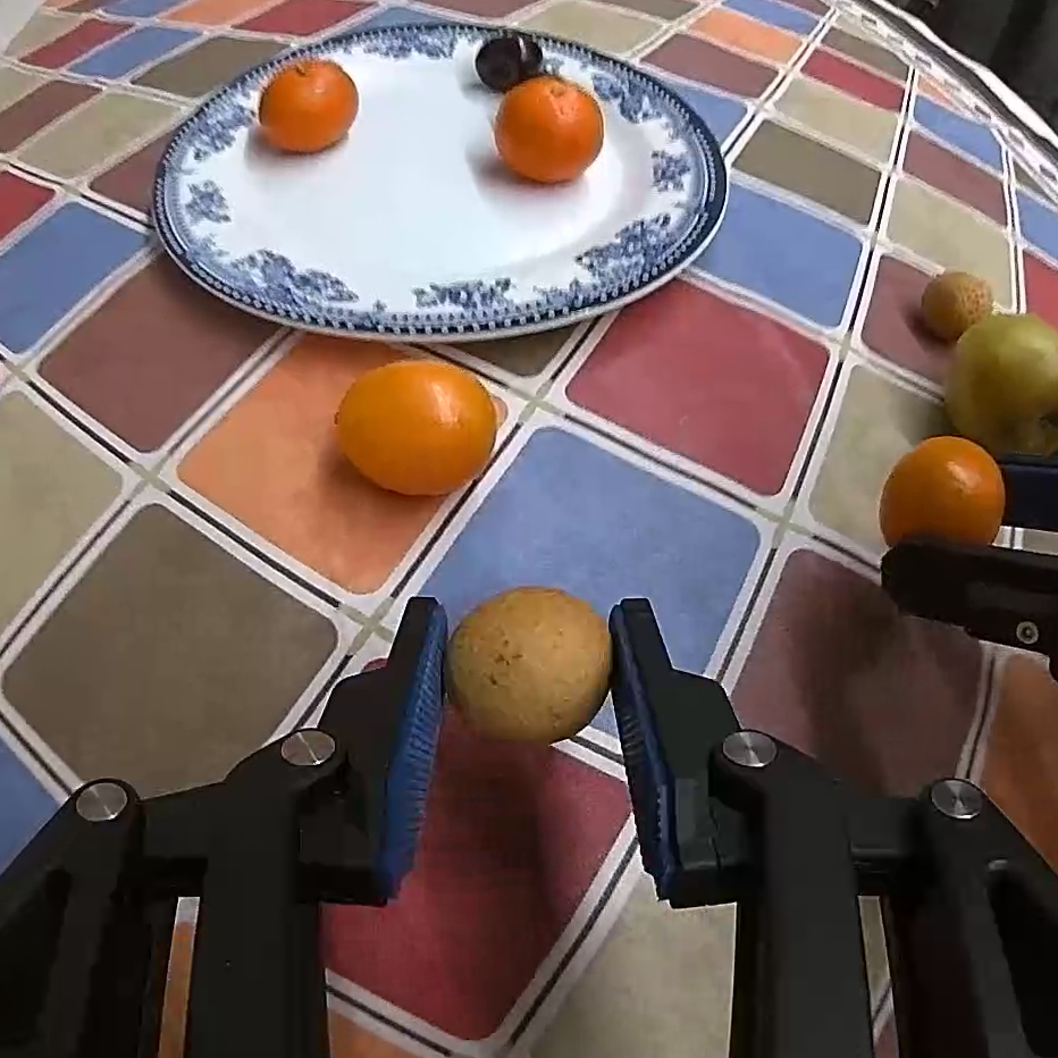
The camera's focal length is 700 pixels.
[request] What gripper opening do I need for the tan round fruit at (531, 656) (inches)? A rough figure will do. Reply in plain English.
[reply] The physical width of the tan round fruit at (531, 656) comes out to 1 in.
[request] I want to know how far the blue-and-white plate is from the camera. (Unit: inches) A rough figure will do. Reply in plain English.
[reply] By my estimate, the blue-and-white plate is 9 in from the camera.
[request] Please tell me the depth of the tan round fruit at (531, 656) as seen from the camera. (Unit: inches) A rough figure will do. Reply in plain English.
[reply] By my estimate, the tan round fruit at (531, 656) is 4 in from the camera.
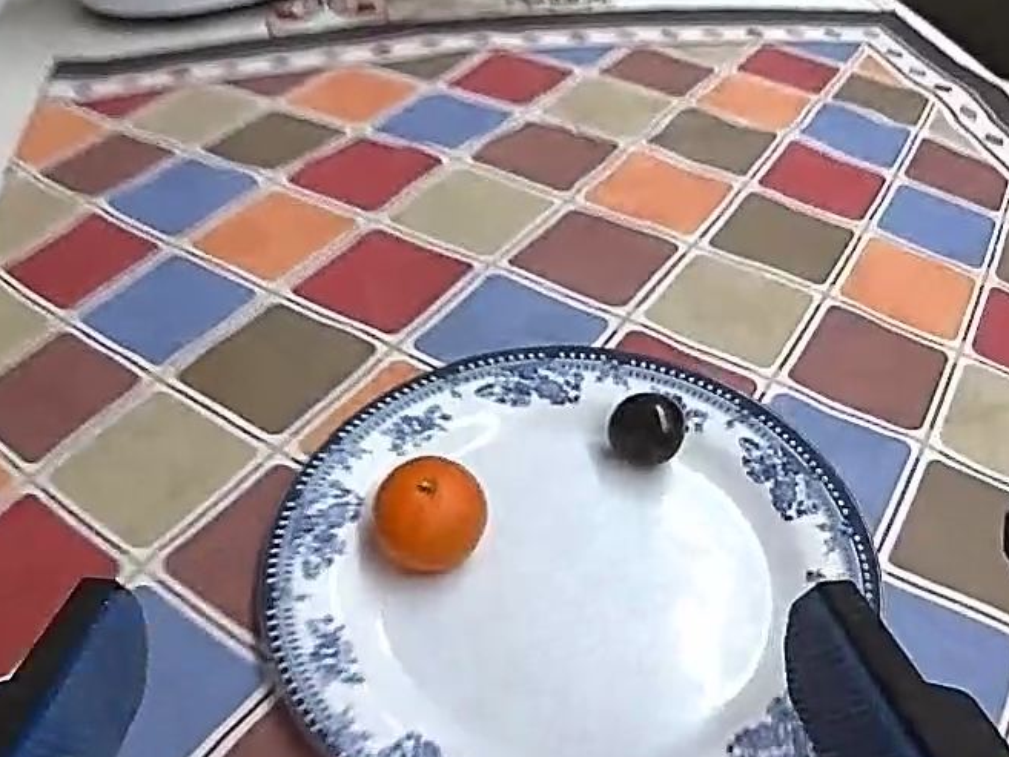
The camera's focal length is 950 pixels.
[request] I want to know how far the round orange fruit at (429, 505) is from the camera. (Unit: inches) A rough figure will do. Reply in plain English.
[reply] By my estimate, the round orange fruit at (429, 505) is 13 in from the camera.
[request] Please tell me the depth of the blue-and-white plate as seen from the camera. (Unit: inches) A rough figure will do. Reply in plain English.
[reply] By my estimate, the blue-and-white plate is 12 in from the camera.
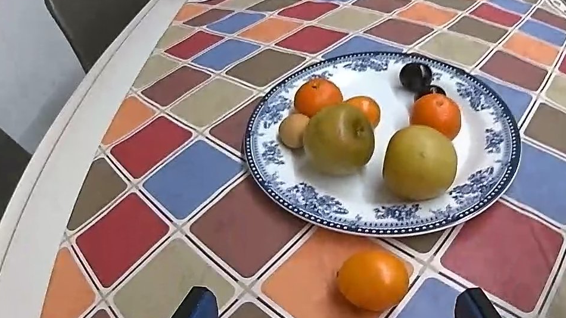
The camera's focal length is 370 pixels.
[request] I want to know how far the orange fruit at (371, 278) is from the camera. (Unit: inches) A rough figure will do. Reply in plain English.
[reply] By my estimate, the orange fruit at (371, 278) is 7 in from the camera.
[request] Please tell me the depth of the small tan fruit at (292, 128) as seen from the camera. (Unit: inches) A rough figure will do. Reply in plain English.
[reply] By my estimate, the small tan fruit at (292, 128) is 11 in from the camera.
